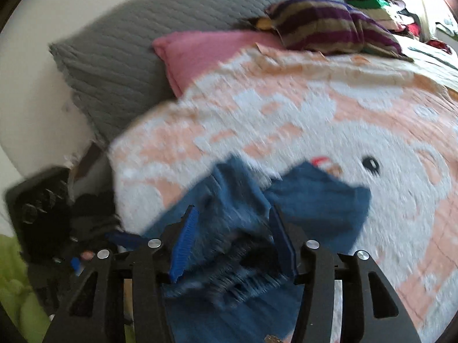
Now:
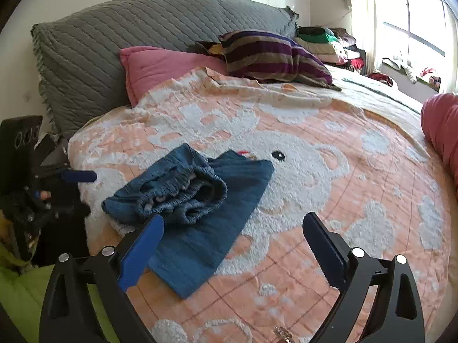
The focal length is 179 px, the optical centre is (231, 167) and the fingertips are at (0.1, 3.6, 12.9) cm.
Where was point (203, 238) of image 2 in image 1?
[253, 321]
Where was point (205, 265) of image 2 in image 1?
out of view
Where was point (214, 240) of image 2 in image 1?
[266, 327]
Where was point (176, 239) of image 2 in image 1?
[216, 314]
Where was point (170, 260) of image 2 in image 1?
[205, 342]
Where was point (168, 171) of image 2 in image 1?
[204, 206]
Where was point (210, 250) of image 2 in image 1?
[257, 339]
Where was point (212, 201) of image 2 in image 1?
[267, 272]
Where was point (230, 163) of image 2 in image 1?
[305, 188]
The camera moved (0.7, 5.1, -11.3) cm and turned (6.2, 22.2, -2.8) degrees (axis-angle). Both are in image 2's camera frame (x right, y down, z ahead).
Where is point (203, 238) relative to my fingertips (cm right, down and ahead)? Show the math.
Same point in image 1: (253, 321)
Lens distortion: too large to triangulate
Depth by eye ≈ 20.5 cm
Right of the camera ≈ -3.4 cm
Down from the camera ≈ 8.8 cm
From the fingertips = (right, down, depth) − fingertips = (-3.4, 8.8, 20.5) − (0.1, 3.6, 12.9) = (-3.5, 5.2, 7.6) cm
Is that point where the fingertips would close? no
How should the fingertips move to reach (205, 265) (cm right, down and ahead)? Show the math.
Same point in image 1: out of view, so can't triangulate
Depth by eye ≈ 18.0 cm
Right of the camera ≈ -2.9 cm
Down from the camera ≈ 11.2 cm
From the fingertips = (right, down, depth) − fingertips = (-2.9, 11.2, 18.0) − (0.1, 3.6, 12.9) = (-3.0, 7.6, 5.1) cm
Is that point where the fingertips would close? no
